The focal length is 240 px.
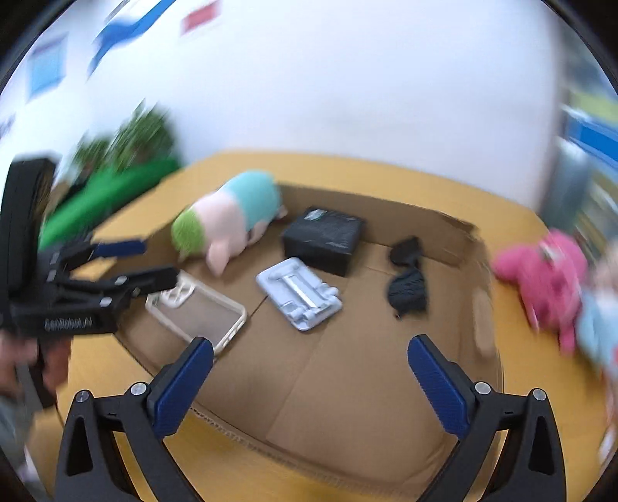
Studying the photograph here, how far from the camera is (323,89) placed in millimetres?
671

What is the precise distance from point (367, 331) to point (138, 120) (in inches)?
59.03

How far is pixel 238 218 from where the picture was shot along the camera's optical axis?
0.34 m

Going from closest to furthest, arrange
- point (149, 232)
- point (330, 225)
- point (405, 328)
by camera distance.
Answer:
point (405, 328)
point (330, 225)
point (149, 232)

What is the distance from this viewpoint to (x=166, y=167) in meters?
1.05

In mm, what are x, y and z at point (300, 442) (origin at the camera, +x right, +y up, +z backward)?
(-9, -172, -189)

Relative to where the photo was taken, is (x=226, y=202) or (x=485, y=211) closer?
(x=226, y=202)

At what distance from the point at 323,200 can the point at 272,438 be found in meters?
0.37

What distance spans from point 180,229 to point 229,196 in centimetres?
9.3

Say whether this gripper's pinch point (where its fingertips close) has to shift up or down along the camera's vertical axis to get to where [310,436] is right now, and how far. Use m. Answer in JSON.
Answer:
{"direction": "down", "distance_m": 0.130}

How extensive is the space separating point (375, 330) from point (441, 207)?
1.498 feet

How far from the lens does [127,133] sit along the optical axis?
0.85 m

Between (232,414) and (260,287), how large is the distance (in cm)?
18.8

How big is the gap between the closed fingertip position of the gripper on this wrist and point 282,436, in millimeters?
149

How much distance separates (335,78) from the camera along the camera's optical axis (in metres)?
0.63

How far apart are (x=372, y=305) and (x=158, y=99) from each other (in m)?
1.46

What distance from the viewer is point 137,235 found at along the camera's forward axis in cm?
49.4

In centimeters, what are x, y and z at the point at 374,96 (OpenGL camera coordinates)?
(22.0, 58.3, -62.9)

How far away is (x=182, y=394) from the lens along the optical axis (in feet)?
0.24

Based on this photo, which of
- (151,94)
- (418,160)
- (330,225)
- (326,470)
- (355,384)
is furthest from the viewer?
(151,94)

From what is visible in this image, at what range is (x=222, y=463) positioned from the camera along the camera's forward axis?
0.17m

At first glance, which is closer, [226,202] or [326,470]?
[326,470]

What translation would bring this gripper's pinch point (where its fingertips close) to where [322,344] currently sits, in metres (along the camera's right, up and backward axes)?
(0.014, -0.055, -0.148)

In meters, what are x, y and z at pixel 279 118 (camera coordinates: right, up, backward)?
(-0.119, 0.591, -0.799)

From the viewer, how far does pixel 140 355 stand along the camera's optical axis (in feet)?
0.77

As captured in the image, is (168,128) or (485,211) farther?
(168,128)

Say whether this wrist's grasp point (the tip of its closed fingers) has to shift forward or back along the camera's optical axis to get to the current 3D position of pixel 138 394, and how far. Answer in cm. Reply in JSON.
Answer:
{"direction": "back", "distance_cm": 7.1}
